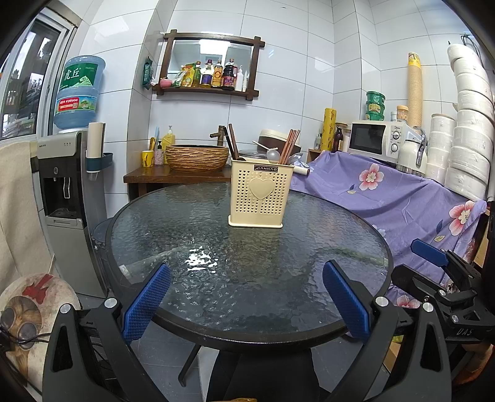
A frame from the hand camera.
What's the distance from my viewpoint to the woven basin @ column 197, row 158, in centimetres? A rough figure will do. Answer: 94 centimetres
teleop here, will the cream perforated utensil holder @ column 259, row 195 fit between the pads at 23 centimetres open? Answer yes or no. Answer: yes
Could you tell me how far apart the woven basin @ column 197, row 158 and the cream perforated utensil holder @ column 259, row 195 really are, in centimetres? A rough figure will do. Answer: 63 centimetres
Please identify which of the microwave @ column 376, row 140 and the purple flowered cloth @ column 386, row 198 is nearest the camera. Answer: the purple flowered cloth
